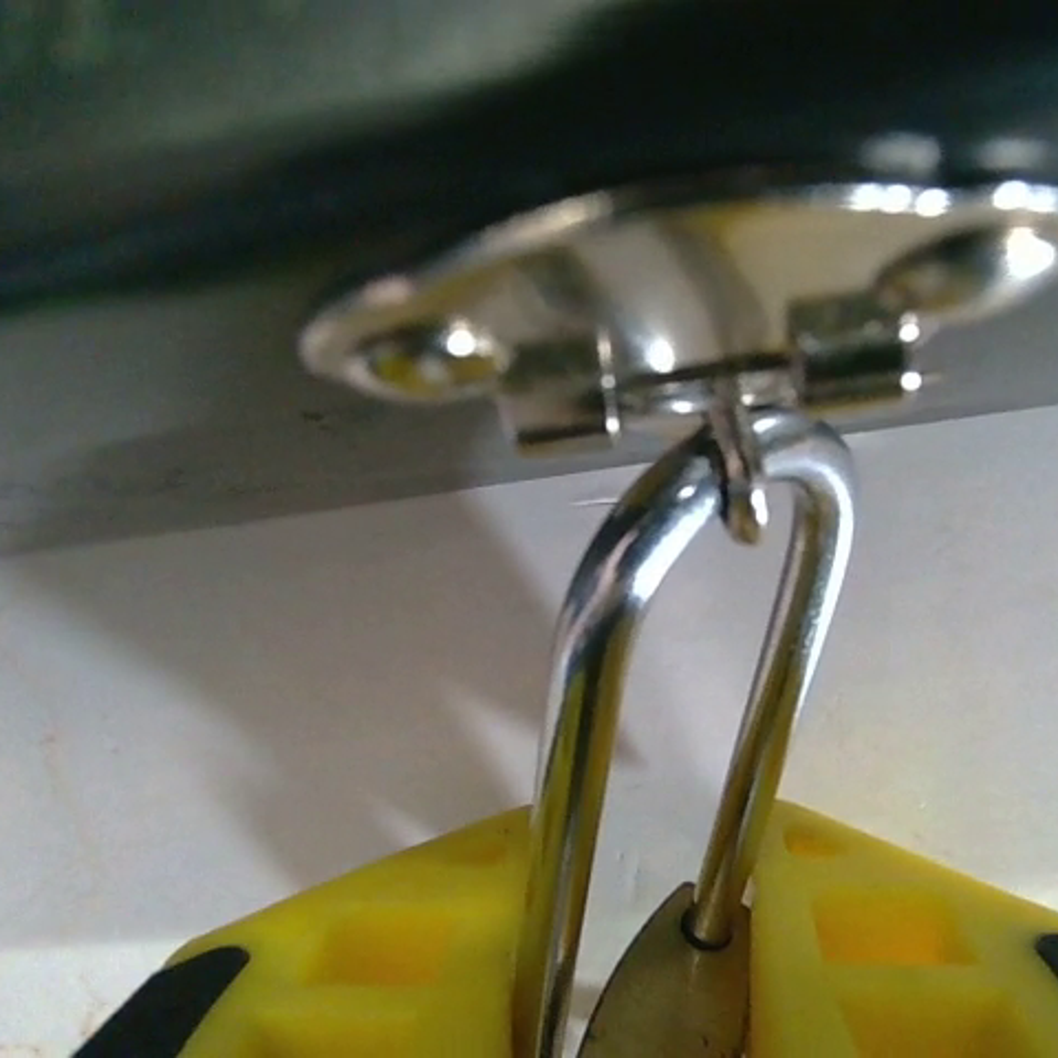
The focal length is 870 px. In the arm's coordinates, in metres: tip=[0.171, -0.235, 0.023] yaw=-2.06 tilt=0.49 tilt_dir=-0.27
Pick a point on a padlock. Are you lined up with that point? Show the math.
Padlock: pixel (664, 997)
Spot straight below the gripper: (650, 820)
Error right in the picture: about 0.003 m
Error up in the picture: about -0.011 m
Picture right, in the arm's axes = (cos(yaw), sin(yaw)) = (cos(-2.06), sin(-2.06)) = (-0.470, -0.883)
Picture up, in the arm's axes = (-sin(yaw), cos(yaw)) = (0.883, -0.470)
Move = error right * picture right + error up * picture up = 0.003 * (-0.470, -0.883) + (-0.011) * (0.883, -0.470) = (-0.011, 0.003) m
Target = tip + move = (0.171, -0.235) + (-0.011, 0.003) = (0.160, -0.232) m
Length of the move = sqrt((-0.011)^2 + 0.003^2) = 0.011 m
Lined up (within 0.02 m)? 0.011 < 0.02, so yes
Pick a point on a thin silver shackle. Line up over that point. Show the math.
Thin silver shackle: pixel (587, 662)
Spot straight below the gripper: (650, 820)
Error right in the picture: about 0.001 m
Error up in the picture: about 0.024 m
Picture right, in the arm's axes = (cos(yaw), sin(yaw)) = (cos(-2.06), sin(-2.06)) = (-0.470, -0.883)
Picture up, in the arm's axes = (-sin(yaw), cos(yaw)) = (0.883, -0.470)
Move = error right * picture right + error up * picture up = 0.001 * (-0.470, -0.883) + 0.024 * (0.883, -0.470) = (0.021, -0.012) m
Target = tip + move = (0.171, -0.235) + (0.021, -0.012) = (0.192, -0.247) m
Length of the move = sqrt(0.021^2 + (-0.012)^2) = 0.024 m
Lined up before moving (within 0.02 m)? 0.024 >= 0.02, so no
